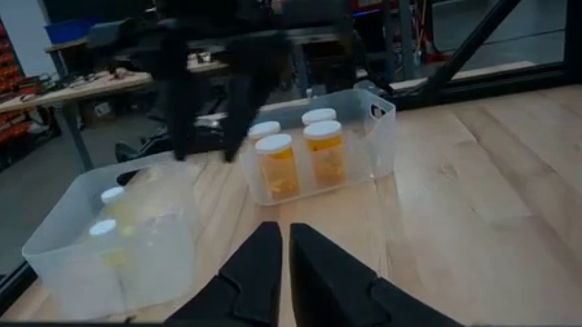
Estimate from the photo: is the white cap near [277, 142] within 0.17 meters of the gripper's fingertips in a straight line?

No

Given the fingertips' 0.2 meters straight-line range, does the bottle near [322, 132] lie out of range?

Yes

